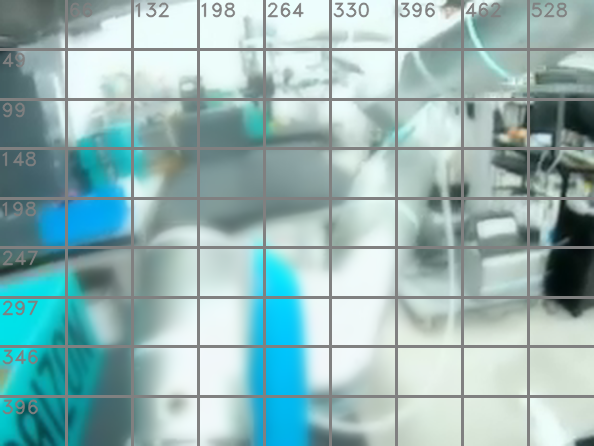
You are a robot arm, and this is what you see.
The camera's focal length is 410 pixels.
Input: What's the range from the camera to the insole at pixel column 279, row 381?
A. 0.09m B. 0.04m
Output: A
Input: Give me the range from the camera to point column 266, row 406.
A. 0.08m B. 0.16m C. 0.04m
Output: A
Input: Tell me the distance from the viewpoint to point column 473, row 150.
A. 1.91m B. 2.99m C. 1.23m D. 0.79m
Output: A
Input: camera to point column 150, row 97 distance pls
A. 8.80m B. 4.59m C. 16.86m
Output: B
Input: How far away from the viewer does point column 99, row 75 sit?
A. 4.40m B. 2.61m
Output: A
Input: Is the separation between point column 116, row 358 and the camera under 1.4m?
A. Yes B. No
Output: A
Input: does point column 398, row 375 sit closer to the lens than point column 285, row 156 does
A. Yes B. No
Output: A
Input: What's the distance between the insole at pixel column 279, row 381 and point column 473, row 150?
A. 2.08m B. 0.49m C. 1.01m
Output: A
